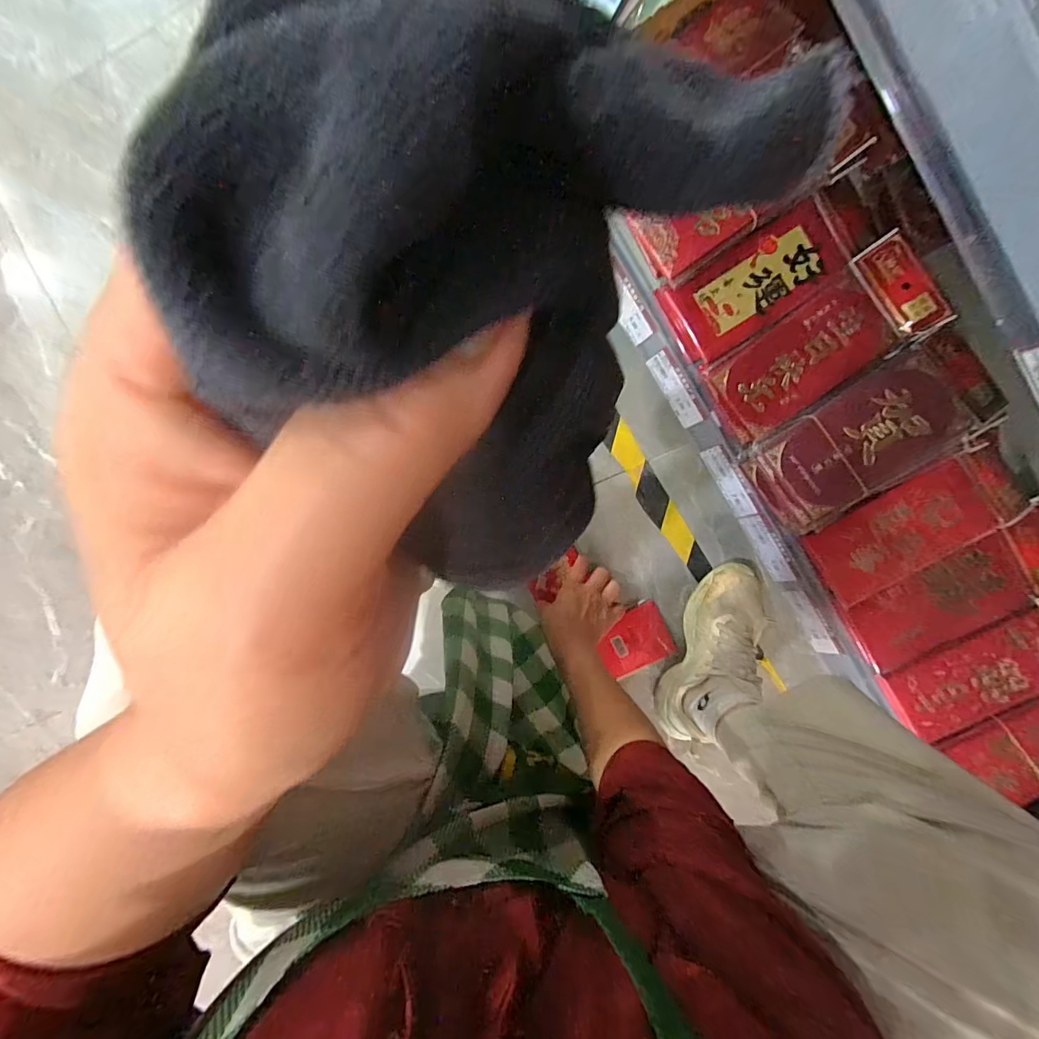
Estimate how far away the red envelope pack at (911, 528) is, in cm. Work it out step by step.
Edges: (819, 577), (1008, 473)
Real size ≈ 22.7 cm
Size in pixels = √((1008 − 819)² + (577 − 473)²) = 216 px
Focal length ≈ 450 px
Depth = focal length × real size / size in pixels = 450 × 22.7 / 216 = 47.3 cm
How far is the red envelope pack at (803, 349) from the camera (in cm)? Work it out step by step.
Edges: (719, 419), (875, 303)
Real size ≈ 20.0 cm
Size in pixels = √((875 − 719)² + (419 − 303)²) = 194 px
Depth = focal length × real size / size in pixels = 450 × 20.0 / 194 = 46.4 cm
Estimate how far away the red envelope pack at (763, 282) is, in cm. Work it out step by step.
Edges: (674, 336), (837, 239)
Real size ≈ 19.7 cm
Size in pixels = √((837 − 674)² + (336 − 239)²) = 190 px
Depth = focal length × real size / size in pixels = 450 × 19.7 / 190 = 46.7 cm
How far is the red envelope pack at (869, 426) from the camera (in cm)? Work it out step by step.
Edges: (765, 502), (978, 366)
Real size ≈ 25.5 cm
Size in pixels = √((978 − 765)² + (502 − 366)²) = 253 px
Depth = focal length × real size / size in pixels = 450 × 25.5 / 253 = 45.4 cm
